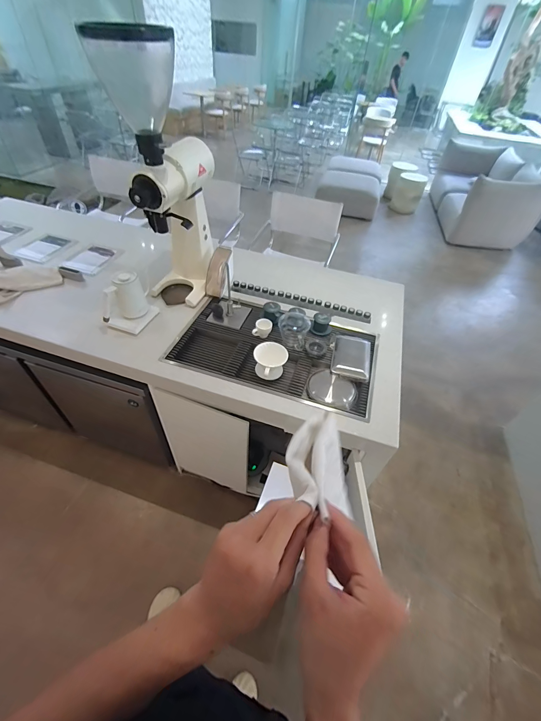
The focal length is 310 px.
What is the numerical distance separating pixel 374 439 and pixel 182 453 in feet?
3.533

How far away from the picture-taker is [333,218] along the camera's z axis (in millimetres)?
1928

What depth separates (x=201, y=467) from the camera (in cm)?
164.6

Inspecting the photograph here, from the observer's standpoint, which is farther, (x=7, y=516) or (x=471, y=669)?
(x=7, y=516)

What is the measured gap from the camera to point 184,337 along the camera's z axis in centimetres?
118.5

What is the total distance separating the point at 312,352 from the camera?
3.795ft

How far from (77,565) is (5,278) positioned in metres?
1.284

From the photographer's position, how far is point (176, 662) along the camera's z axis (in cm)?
26.7

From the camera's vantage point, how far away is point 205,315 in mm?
1282

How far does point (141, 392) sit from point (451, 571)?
156.7 cm

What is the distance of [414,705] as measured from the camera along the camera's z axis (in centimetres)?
109.3

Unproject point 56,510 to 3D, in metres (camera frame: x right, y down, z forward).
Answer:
(-0.985, 0.692, 1.415)

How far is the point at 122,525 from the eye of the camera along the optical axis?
1.468m

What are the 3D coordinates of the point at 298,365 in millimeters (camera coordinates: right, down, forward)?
(105, 18, 1137)

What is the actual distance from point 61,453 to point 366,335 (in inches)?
73.96

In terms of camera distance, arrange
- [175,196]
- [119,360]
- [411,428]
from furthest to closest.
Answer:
[411,428]
[119,360]
[175,196]

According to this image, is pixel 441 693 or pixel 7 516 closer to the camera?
pixel 441 693

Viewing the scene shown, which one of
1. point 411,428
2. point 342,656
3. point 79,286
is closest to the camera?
point 342,656

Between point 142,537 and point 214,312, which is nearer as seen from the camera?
point 214,312

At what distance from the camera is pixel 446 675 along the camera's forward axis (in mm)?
1143

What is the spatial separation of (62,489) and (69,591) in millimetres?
429

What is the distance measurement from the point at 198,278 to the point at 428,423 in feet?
5.630

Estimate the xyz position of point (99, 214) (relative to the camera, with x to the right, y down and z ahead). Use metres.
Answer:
(-1.191, -1.012, 2.135)
